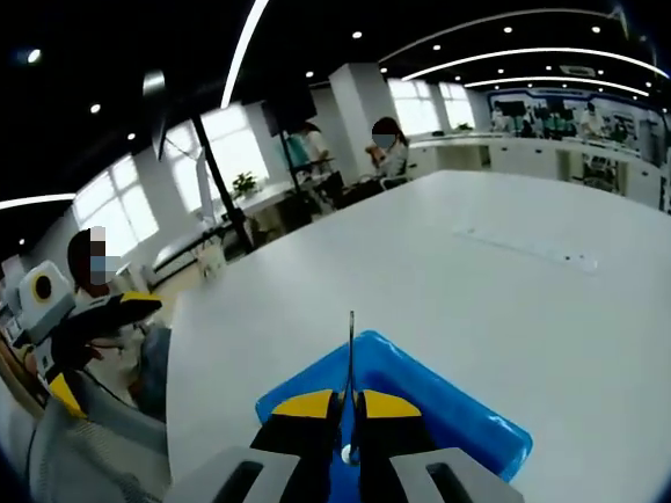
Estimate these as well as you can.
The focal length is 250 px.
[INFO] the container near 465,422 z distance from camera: 117 mm
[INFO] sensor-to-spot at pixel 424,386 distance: 150 mm
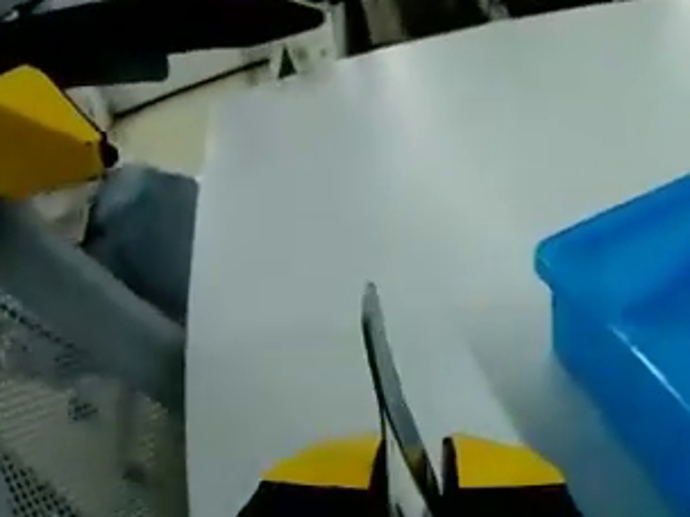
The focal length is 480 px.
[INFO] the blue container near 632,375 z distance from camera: 123 mm
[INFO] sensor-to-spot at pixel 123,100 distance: 3901 mm
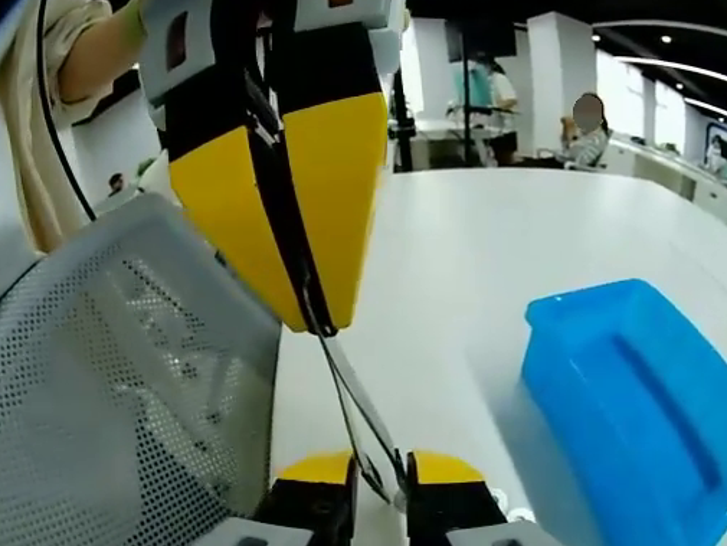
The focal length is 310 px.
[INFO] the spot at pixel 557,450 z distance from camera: 120 mm
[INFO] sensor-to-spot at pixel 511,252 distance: 309 mm
